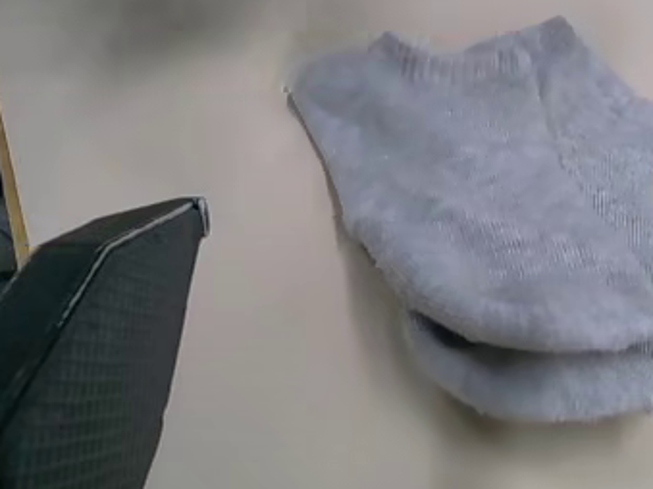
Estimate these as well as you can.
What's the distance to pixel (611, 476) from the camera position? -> approximately 17.3 cm
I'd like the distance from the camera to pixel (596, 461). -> approximately 17.6 cm
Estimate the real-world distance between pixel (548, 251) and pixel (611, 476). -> approximately 6.4 cm
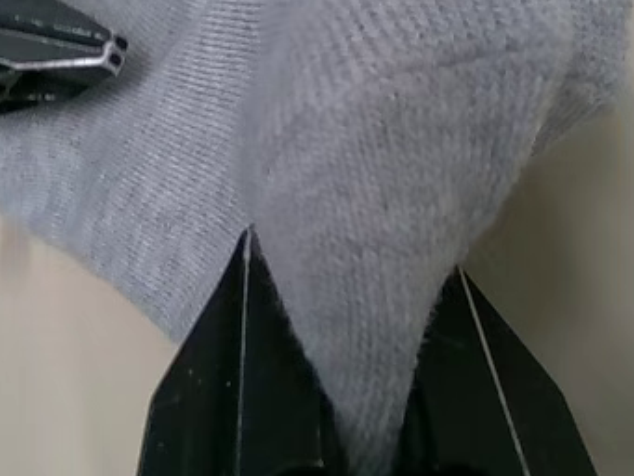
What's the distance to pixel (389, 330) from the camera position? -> approximately 6.2 cm
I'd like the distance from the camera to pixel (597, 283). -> approximately 10.3 cm
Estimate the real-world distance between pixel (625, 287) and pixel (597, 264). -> approximately 0.5 cm
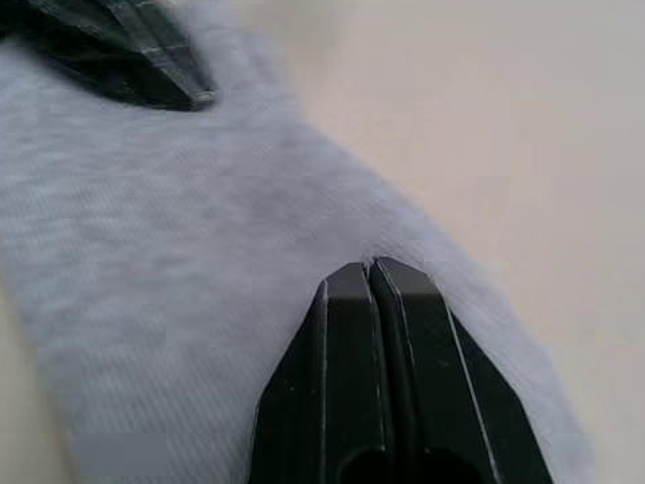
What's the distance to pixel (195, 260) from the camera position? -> approximately 10.3 cm
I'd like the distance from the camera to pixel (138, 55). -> approximately 12.9 cm
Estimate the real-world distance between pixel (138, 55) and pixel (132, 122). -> approximately 1.8 cm
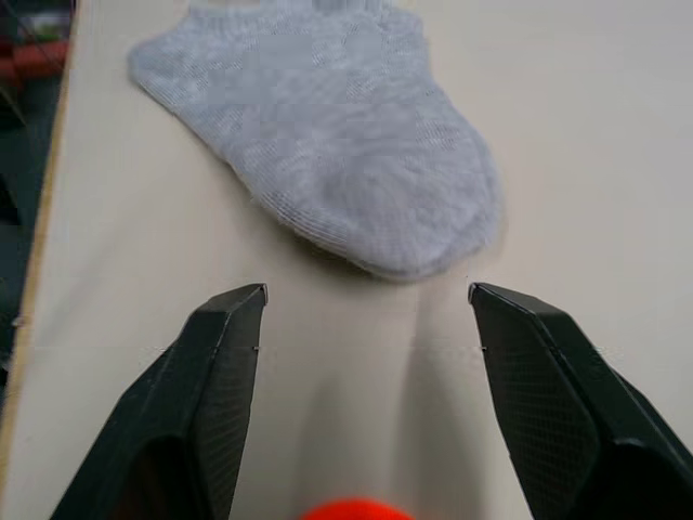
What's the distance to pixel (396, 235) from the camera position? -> approximately 12.8 cm
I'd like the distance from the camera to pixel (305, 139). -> approximately 16.1 cm
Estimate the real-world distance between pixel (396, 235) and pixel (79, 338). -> approximately 10.3 cm
